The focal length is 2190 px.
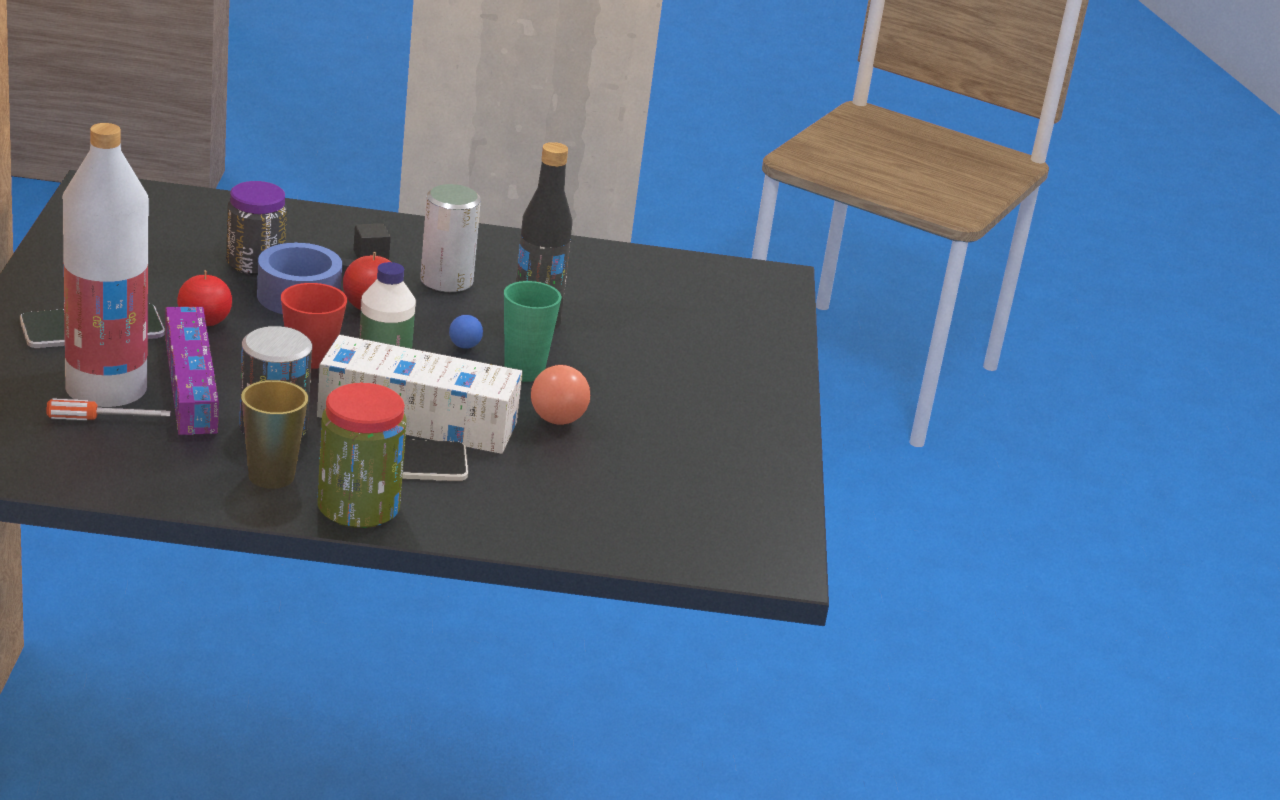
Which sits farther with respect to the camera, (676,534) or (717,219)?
(717,219)

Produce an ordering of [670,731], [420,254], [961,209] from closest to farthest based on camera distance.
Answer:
[420,254] → [670,731] → [961,209]

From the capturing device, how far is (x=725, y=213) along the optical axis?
4.91 meters

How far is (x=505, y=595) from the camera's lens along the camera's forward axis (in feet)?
11.68

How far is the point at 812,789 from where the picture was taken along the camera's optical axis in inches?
127.24

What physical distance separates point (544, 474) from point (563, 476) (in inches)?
0.82

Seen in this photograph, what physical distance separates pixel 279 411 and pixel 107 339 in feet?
0.69

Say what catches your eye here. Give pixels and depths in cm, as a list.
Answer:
- cup (529, 326): 250.5 cm

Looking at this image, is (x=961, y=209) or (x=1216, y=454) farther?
(x=1216, y=454)

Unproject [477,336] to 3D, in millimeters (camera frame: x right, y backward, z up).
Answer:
(-192, -2583, 75)

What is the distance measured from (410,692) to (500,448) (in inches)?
39.72

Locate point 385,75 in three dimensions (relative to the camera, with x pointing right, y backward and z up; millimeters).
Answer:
(-623, -5362, 794)

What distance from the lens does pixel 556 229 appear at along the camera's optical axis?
8.498ft

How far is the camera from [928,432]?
4178 mm

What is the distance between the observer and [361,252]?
2746 millimetres

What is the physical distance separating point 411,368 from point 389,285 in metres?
0.12

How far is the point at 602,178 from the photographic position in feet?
14.49

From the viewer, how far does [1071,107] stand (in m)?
5.73
